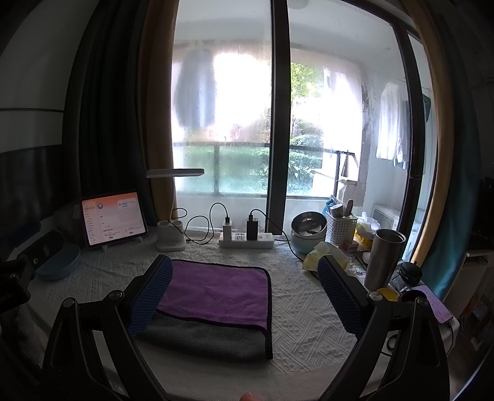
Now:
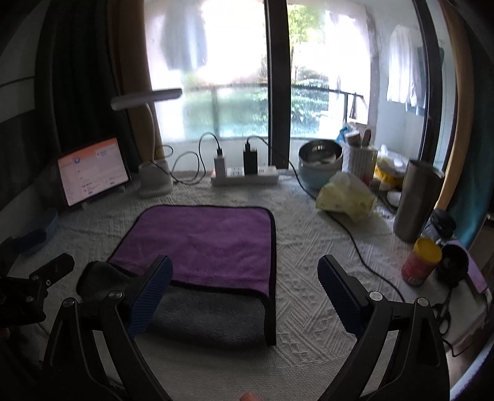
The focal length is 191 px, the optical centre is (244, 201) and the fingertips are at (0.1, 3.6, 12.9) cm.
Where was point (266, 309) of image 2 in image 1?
[266, 337]
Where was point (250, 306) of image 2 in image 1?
[254, 335]
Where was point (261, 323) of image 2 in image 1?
[262, 345]
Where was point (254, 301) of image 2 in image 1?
[256, 332]
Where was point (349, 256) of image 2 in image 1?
[325, 304]
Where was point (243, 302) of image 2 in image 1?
[249, 333]
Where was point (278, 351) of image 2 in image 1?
[273, 363]
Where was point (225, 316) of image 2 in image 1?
[237, 342]
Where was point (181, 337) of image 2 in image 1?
[207, 355]
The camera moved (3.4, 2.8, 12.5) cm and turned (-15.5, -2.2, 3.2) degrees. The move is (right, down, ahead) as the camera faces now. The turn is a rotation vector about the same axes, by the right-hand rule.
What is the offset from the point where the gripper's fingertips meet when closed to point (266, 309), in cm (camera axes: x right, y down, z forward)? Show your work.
In image 1: (266, 337)
Lens distortion: too large to triangulate
Depth: about 19.7 cm
Right of the camera: about 2.6 cm
Down from the camera: about 12.6 cm
Offset = (right, down, depth) - fingertips = (2.6, 12.6, 19.7) - (0.1, 3.6, 12.9) = (2.5, 9.0, 6.8) cm
Is that point where the fingertips would close? no
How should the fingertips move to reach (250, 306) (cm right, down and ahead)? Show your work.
In image 1: (254, 335)
Lens distortion: too large to triangulate
Depth: about 20.8 cm
Right of the camera: about 0.7 cm
Down from the camera: about 12.8 cm
Offset = (right, down, depth) - fingertips = (0.7, 12.8, 20.8) - (0.1, 3.6, 12.9) = (0.6, 9.2, 7.9) cm
Is that point where the fingertips would close? no
